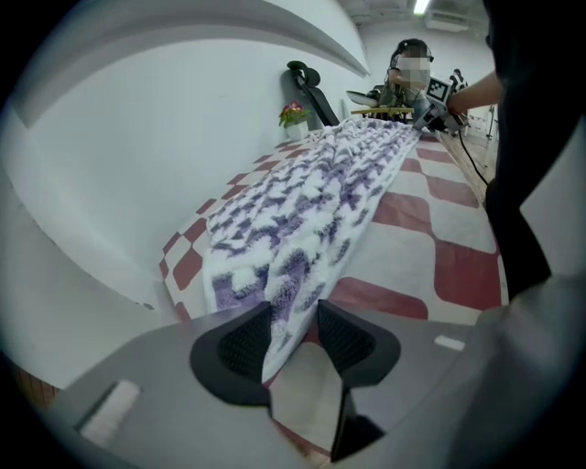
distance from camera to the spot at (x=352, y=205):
15.8 cm
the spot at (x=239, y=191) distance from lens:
31.7 cm
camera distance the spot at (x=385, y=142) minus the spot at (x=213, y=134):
-18.5 cm
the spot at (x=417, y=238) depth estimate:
11.8 cm
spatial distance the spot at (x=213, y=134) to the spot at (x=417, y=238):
68.0 cm
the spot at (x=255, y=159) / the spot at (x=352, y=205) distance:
61.7 cm
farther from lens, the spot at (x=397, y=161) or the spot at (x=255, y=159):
the spot at (x=255, y=159)
